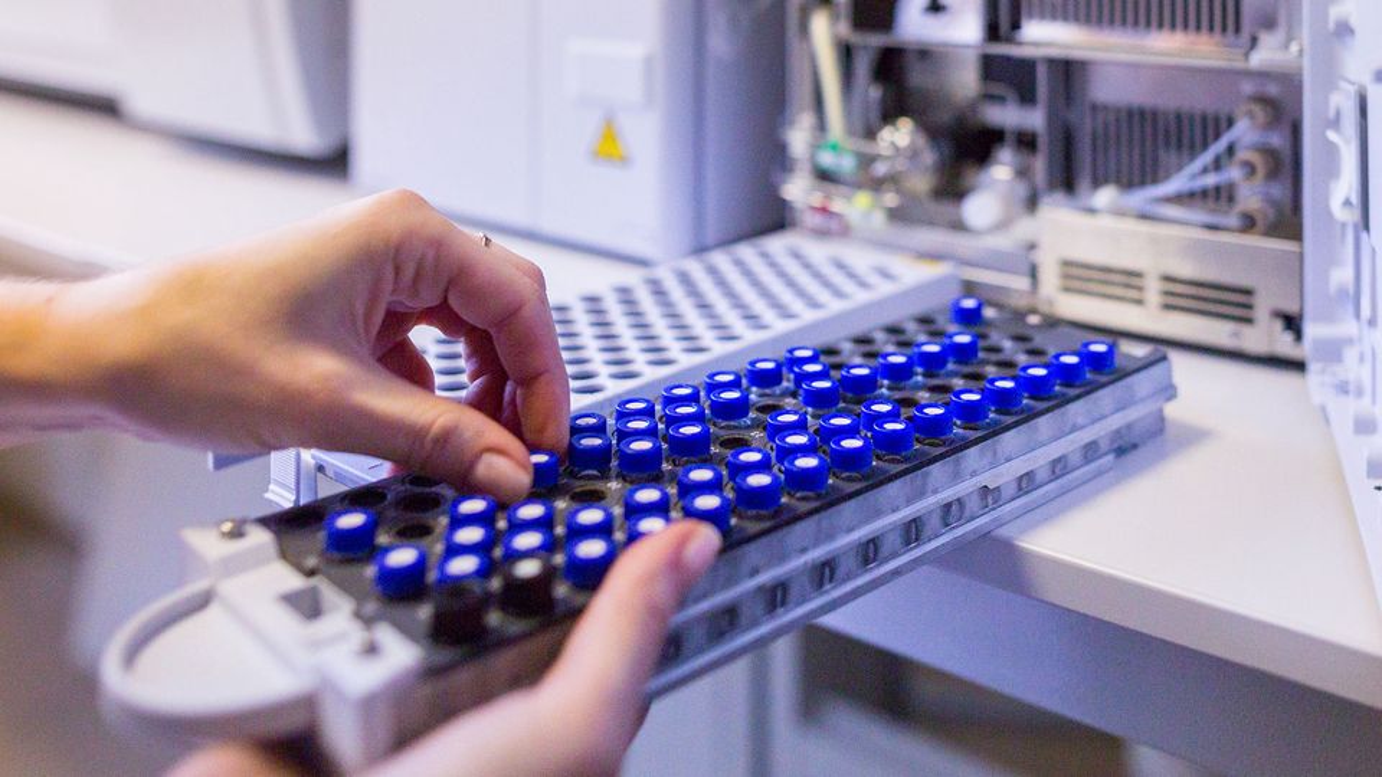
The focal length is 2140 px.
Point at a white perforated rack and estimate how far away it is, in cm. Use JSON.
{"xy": [681, 328], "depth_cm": 77.0}
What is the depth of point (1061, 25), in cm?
82.1
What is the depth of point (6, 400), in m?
0.621
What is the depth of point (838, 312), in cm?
78.1
